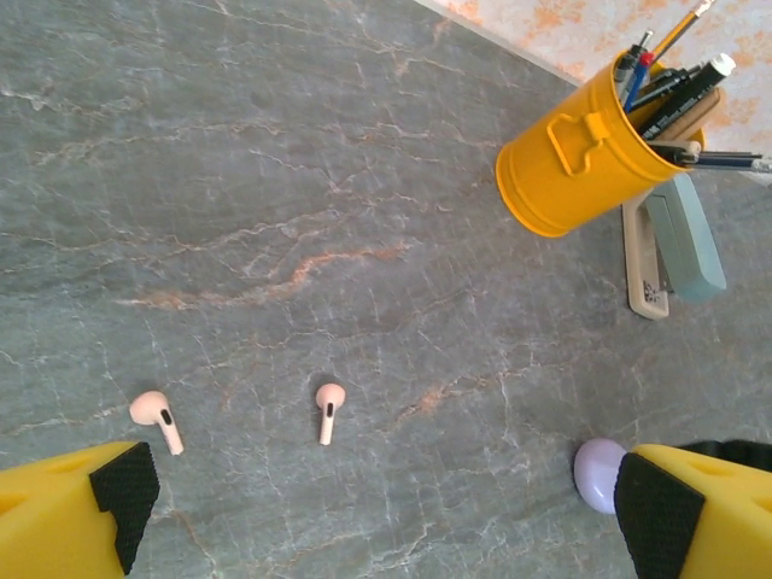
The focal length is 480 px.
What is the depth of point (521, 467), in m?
0.316
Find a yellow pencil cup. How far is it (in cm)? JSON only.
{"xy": [583, 162], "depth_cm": 32.0}
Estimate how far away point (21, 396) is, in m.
0.207
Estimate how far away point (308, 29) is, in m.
0.347
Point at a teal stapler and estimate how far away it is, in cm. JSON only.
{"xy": [671, 253], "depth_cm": 40.1}
